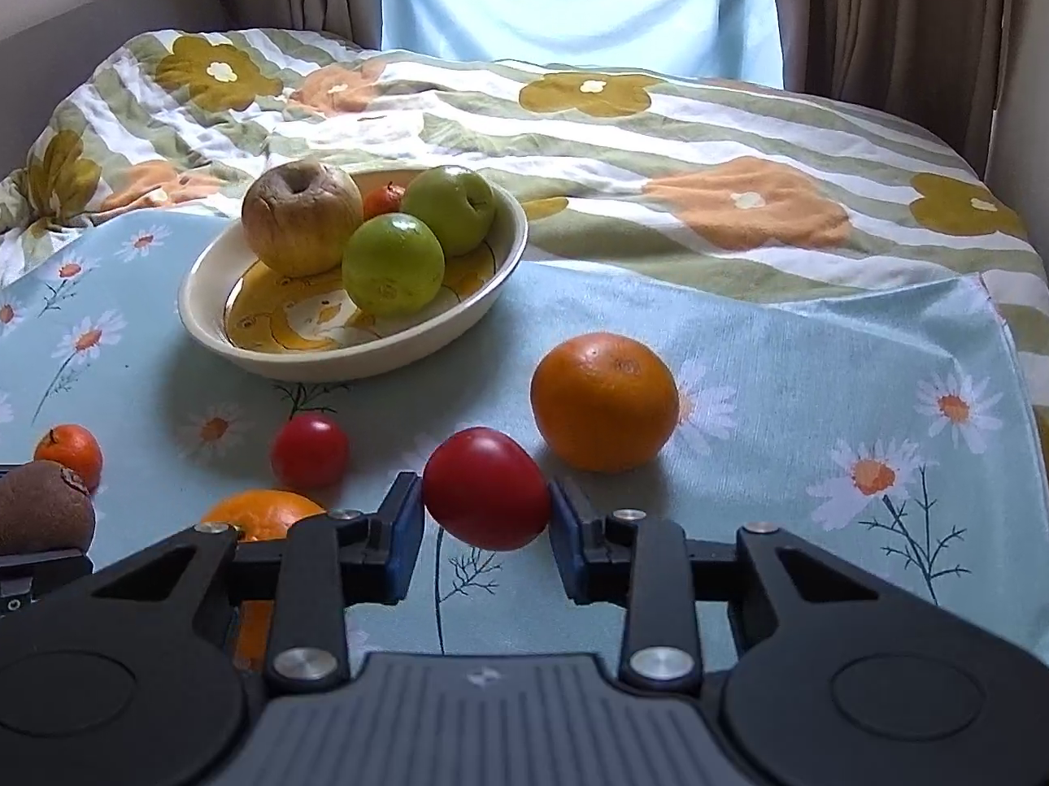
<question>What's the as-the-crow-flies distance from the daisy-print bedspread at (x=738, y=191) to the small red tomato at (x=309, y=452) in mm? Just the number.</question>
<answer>715</answer>
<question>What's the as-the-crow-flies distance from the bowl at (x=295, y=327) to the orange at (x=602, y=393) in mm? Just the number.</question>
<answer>182</answer>
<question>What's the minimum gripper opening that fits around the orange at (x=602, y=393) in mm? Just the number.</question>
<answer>55</answer>
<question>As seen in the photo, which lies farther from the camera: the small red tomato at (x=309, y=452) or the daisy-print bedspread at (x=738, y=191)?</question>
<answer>daisy-print bedspread</answer>
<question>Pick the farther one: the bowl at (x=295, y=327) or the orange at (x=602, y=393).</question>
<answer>bowl</answer>
